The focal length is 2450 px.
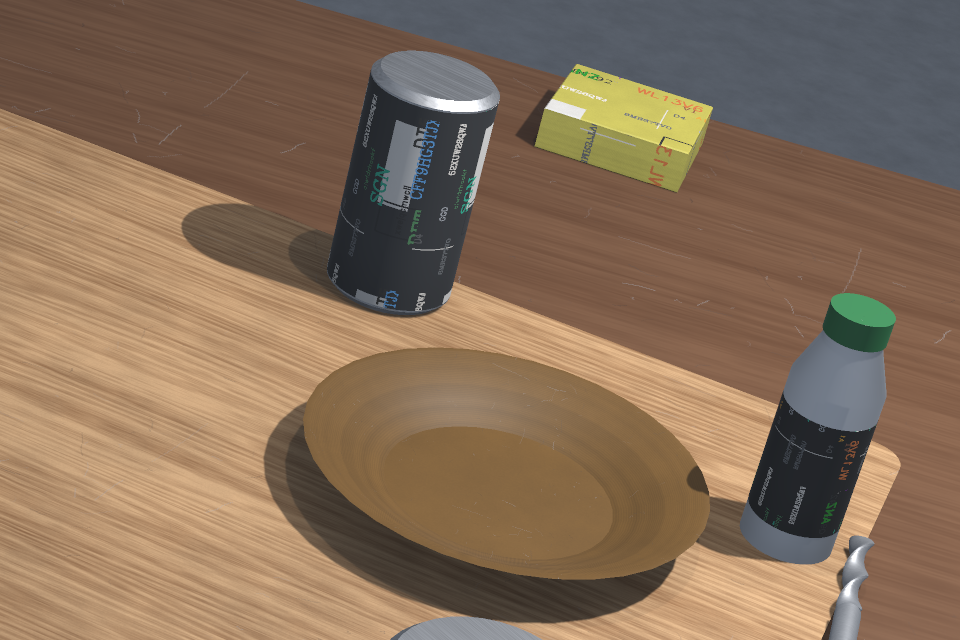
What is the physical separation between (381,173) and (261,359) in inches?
4.46

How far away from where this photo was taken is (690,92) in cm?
416.0

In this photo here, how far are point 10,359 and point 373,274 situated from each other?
0.200 meters

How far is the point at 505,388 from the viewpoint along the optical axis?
118.3 cm

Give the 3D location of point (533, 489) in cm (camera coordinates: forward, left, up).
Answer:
(112.8, -2.5, -7.8)

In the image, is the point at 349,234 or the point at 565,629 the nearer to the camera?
the point at 565,629

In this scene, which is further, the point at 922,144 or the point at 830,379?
the point at 922,144

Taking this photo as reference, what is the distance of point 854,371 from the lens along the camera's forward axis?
1.090m

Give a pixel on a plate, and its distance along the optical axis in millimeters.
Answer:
(506, 463), 1143 millimeters

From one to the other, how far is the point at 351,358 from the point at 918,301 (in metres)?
0.382

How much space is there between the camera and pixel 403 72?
1.217 m

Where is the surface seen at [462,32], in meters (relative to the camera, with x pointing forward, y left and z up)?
(4.164, 0.030, 0.489)

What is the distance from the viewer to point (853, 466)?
1.112 m

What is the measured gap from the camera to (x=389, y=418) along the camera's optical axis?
1.145 metres

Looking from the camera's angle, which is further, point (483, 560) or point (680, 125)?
point (680, 125)

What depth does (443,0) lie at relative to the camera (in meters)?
4.276

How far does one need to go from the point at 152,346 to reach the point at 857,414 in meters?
0.335

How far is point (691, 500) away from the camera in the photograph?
1119 mm

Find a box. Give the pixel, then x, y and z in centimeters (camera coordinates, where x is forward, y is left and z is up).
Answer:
(624,127), at (147.3, -8.7, 11.6)
